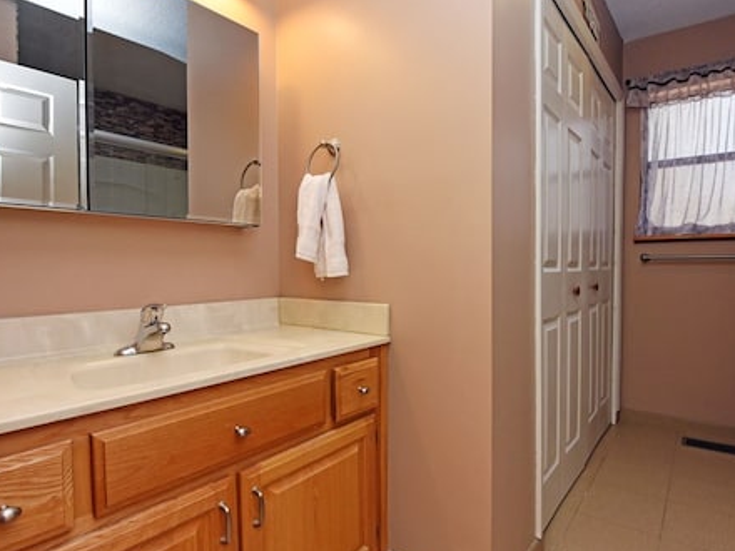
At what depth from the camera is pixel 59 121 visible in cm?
126

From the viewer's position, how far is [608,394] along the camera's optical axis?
2648mm

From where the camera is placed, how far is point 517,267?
1.36 metres

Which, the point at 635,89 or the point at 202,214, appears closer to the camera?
the point at 202,214

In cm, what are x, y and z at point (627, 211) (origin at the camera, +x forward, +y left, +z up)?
(278, -168, 42)

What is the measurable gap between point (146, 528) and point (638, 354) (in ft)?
9.46

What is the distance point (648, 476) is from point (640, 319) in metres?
1.06

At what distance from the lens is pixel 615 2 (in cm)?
241

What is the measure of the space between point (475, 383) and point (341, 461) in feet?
1.47

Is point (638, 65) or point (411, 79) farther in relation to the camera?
point (638, 65)

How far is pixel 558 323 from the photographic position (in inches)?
67.5

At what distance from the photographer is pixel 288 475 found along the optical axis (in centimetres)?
115

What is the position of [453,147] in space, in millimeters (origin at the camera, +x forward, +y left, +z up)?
(1292, -254, 368)

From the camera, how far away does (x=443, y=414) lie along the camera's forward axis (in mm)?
1337

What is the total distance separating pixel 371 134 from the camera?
1484mm

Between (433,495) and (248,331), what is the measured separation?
859mm

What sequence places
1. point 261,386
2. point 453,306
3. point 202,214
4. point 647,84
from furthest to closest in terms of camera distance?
point 647,84 > point 202,214 > point 453,306 > point 261,386

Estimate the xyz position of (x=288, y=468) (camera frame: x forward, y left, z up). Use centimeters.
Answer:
(115, 19, -49)

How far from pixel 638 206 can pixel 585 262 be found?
1005 millimetres

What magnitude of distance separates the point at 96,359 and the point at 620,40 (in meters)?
3.27

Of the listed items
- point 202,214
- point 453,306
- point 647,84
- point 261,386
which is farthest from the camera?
point 647,84

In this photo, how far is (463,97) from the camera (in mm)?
1270
